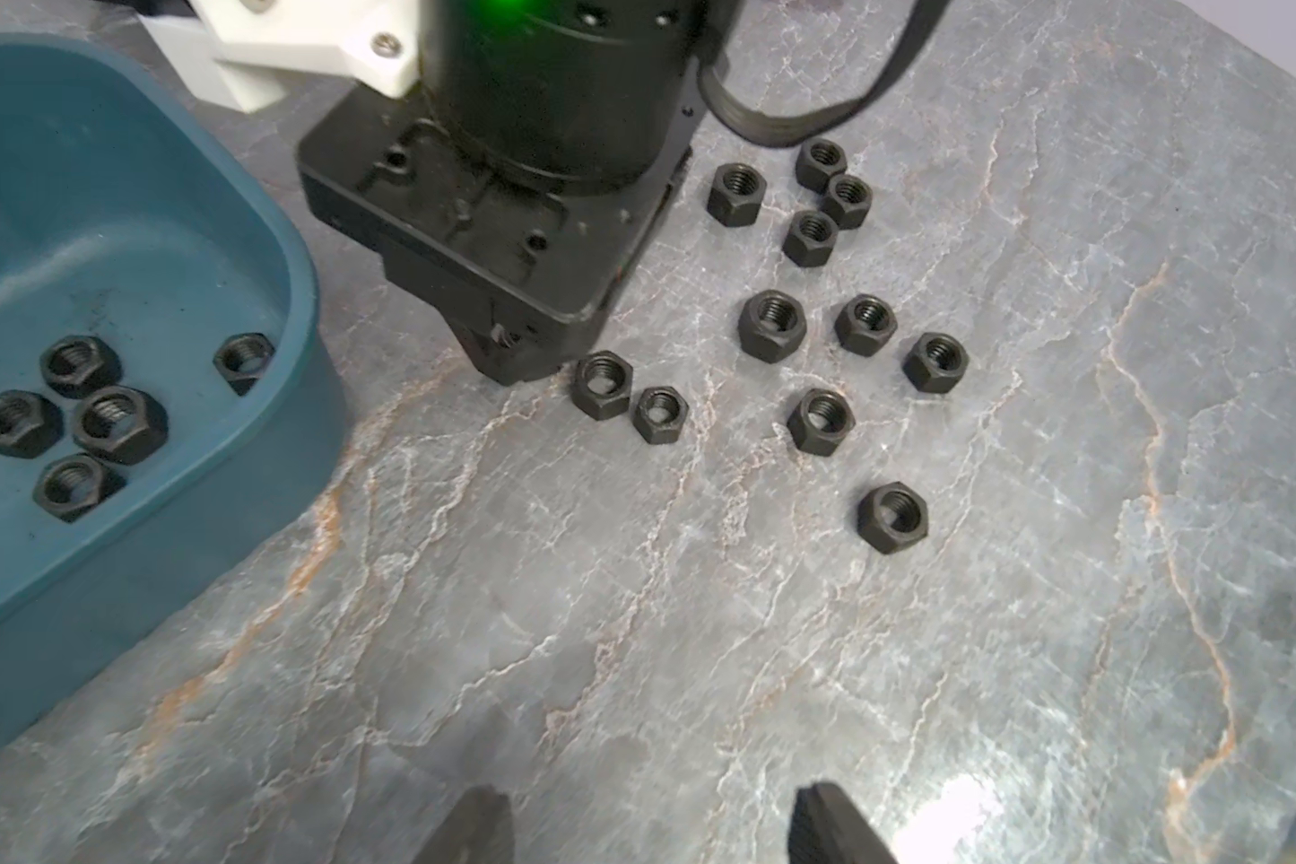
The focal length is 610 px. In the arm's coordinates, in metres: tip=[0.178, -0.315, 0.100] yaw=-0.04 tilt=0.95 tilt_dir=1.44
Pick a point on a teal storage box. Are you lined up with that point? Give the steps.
Teal storage box: pixel (4, 198)
Spot straight below the gripper: (603, 811)
Error right in the picture: about -0.203 m
Error up in the picture: about 0.166 m
Picture right, in the arm's axes = (cos(yaw), sin(yaw)) = (cos(-0.04), sin(-0.04)) = (0.999, -0.040)
Picture up, in the arm's axes = (-sin(yaw), cos(yaw)) = (0.040, 0.999)
Move = error right * picture right + error up * picture up = -0.203 * (0.999, -0.040) + 0.166 * (0.040, 0.999) = (-0.196, 0.174) m
New position = tip + move = (0.178, -0.315) + (-0.196, 0.174) = (-0.018, -0.141) m
Length of the move = sqrt((-0.196)^2 + 0.174^2) = 0.262 m
Lined up (within 0.02 m)? 0.262 >= 0.02, so no
